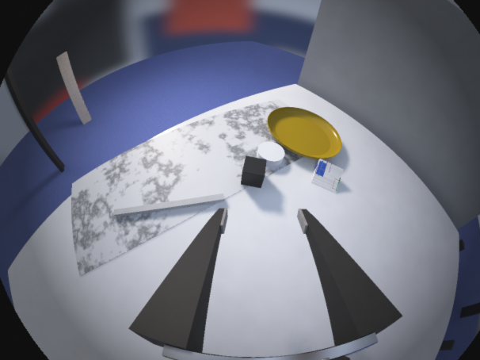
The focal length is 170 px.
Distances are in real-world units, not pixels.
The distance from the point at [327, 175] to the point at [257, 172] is 147 mm.
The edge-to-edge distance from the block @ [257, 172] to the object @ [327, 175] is 94 mm.
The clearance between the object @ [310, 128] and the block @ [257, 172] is 71 mm.
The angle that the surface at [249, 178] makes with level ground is 89°.
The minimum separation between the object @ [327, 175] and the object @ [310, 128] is 6 mm.
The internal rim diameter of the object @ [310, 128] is 188 mm.
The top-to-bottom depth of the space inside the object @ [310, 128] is 18 mm.
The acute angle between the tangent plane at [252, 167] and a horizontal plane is 0°.
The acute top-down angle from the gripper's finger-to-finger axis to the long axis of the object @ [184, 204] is 16°.
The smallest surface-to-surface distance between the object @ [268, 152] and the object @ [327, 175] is 67 mm.
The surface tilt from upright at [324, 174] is 59°.
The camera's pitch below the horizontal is 55°.
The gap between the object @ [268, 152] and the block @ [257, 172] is 19 mm.
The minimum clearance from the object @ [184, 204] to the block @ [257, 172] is 36 mm.
